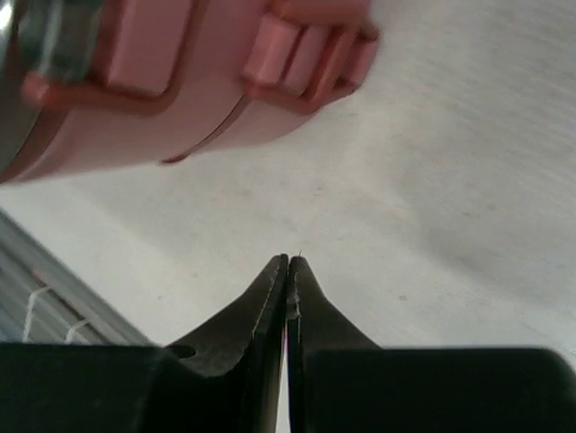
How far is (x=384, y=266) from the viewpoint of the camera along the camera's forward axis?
21.6 cm

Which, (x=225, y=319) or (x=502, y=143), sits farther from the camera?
(x=502, y=143)

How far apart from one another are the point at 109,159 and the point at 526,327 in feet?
0.561

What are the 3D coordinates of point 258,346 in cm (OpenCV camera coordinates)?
(-0.5, 2.2, 7.8)

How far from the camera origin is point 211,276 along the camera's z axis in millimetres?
274

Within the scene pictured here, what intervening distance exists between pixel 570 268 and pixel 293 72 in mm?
130

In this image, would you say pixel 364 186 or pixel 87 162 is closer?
pixel 87 162

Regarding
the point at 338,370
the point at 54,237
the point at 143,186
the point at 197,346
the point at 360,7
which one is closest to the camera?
the point at 338,370

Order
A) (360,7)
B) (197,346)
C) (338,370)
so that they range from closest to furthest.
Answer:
(338,370)
(197,346)
(360,7)

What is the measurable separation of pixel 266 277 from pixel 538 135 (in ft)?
0.398

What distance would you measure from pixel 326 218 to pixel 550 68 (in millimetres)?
113

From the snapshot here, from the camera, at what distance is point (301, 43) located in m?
0.136

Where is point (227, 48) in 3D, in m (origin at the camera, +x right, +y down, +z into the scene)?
(-0.016, -0.044, 0.121)

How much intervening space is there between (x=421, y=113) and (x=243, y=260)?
0.406 feet

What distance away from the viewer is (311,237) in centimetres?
23.3

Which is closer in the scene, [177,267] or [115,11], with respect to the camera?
[115,11]

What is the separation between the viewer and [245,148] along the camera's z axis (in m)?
0.242

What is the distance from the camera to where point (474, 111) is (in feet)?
0.595

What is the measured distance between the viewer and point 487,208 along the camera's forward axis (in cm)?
18.7

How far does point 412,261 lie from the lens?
209 mm

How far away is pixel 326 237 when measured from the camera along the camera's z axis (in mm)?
229

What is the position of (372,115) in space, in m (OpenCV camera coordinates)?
(0.037, -0.044, 0.203)

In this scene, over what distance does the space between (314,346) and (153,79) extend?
6.8cm
